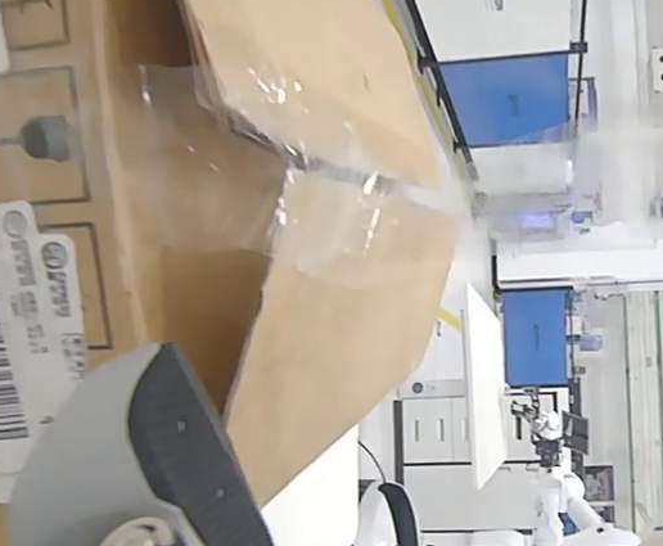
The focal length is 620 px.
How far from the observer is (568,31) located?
350.9 cm

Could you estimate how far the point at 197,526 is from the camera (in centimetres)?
9.2

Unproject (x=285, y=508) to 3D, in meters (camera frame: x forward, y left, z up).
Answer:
(0.641, 0.050, -0.242)

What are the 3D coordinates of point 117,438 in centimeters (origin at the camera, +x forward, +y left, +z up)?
(9.6, 3.1, -2.4)

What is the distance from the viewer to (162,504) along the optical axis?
0.090 m

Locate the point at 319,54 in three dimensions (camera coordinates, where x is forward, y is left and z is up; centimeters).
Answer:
(29.8, 0.4, 9.7)

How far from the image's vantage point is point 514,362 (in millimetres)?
6467

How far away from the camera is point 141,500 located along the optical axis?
0.296ft

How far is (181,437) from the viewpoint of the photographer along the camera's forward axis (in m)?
0.105

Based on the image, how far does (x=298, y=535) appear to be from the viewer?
0.676 metres

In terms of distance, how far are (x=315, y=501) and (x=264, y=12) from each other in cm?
60.9

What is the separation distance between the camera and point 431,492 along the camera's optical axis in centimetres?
298.1

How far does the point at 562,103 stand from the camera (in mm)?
4171
